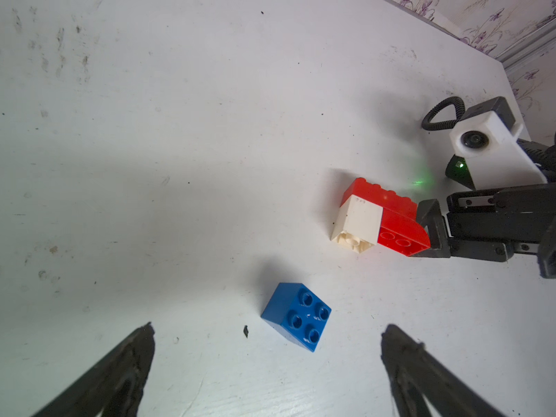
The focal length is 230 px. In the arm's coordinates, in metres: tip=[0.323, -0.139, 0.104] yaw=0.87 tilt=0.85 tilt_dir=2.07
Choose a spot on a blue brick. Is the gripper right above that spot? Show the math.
Blue brick: pixel (297, 315)
Where the gripper would land: (219, 313)
Offset right in the image ≈ 0.046 m
Offset up in the image ≈ 0.001 m
Image right, in the arm's axes = (cos(yaw), sin(yaw)) = (cos(0.87), sin(0.87)) = (0.645, 0.764)
Image up, in the arm's axes = (-sin(yaw), cos(yaw)) = (-0.764, 0.645)
Move = offset right · image right + offset up · image up = 0.046 · (0.645, 0.764) + 0.001 · (-0.764, 0.645) = (0.029, 0.036) m
Target = tip + move = (0.323, -0.139) + (0.029, 0.036) = (0.352, -0.103) m
Distance to move = √(0.029² + 0.036²) = 0.046 m
Lined up (within 0.02 m)? 0.046 ≥ 0.02, so no
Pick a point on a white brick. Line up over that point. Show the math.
White brick: pixel (356, 225)
Where the gripper would land: (219, 313)
Offset right in the image ≈ 0.122 m
Offset up in the image ≈ 0.070 m
Image right, in the arm's axes = (cos(yaw), sin(yaw)) = (cos(0.87), sin(0.87)) = (0.645, 0.764)
Image up, in the arm's axes = (-sin(yaw), cos(yaw)) = (-0.764, 0.645)
Move = offset right · image right + offset up · image up = 0.122 · (0.645, 0.764) + 0.070 · (-0.764, 0.645) = (0.025, 0.138) m
Target = tip + move = (0.323, -0.139) + (0.025, 0.138) = (0.348, -0.001) m
Distance to move = √(0.025² + 0.138²) = 0.140 m
Lined up already (within 0.02 m)? 0.140 ≥ 0.02, so no
